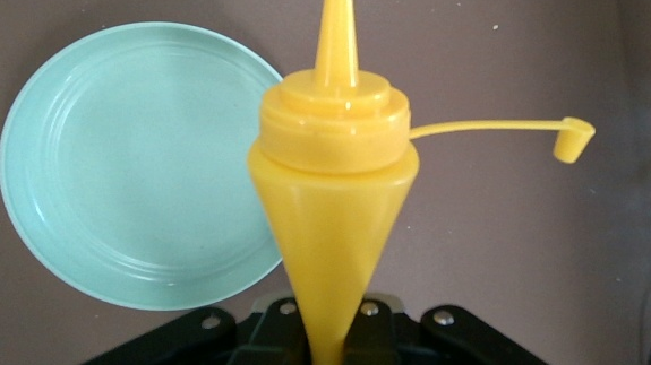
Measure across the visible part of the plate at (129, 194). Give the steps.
Real size: about 19.5 cm
Edges: (140, 23), (140, 307)
Size in pixels = 307 - 23 = 284 px
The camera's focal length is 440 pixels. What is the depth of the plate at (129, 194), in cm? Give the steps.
Distance from the camera = focal length * real size / size in pixels = 440 * 19.5 / 284 = 30.2 cm
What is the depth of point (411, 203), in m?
0.357
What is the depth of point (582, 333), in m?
0.415
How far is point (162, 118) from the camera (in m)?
0.300
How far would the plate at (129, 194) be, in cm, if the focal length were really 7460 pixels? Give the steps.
Distance from the camera = focal length * real size / size in pixels = 7460 * 19.5 / 284 = 512.2 cm
